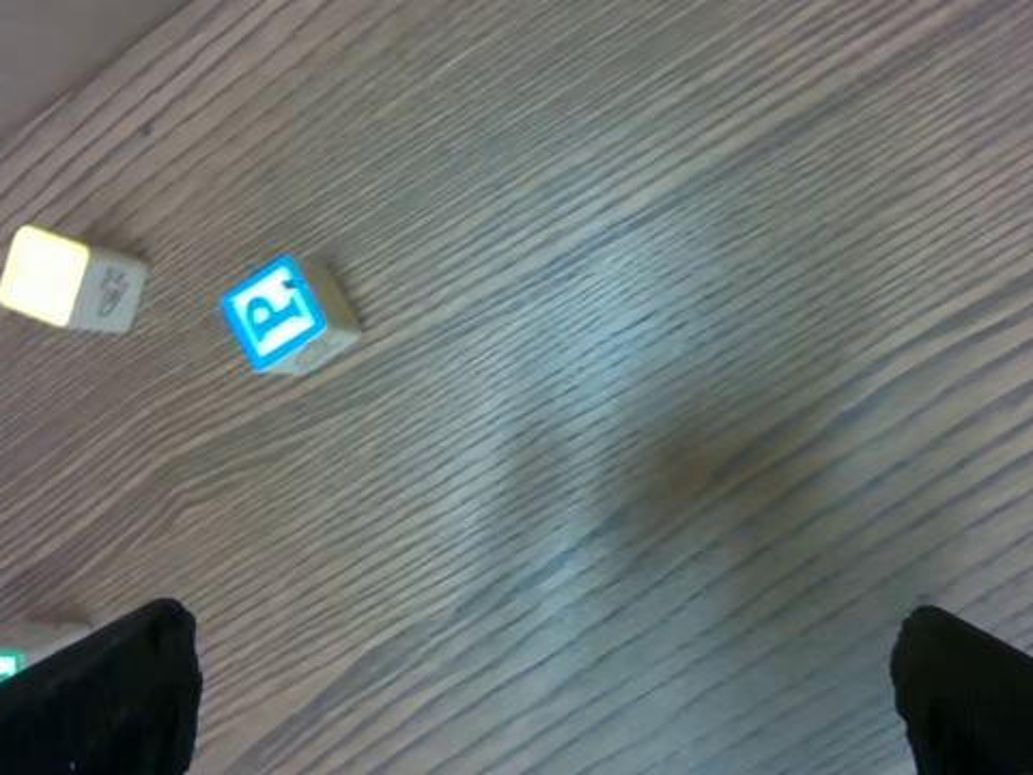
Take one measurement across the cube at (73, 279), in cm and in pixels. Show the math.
True size ≈ 2.9 cm
Edges: (59, 325), (83, 247)
Apparent size = √((83 - 59)² + (325 - 247)²) = 82 px
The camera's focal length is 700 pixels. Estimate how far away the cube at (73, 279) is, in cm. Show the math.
Depth = focal length · true size / apparent size = 700 · 2.9 / 82 = 24.8 cm
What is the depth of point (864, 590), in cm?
23.2
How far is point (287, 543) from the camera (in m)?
0.264
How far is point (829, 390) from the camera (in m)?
0.235
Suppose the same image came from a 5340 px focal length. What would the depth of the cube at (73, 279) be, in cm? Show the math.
Depth = focal length · true size / apparent size = 5340 · 2.9 / 82 = 188.9 cm
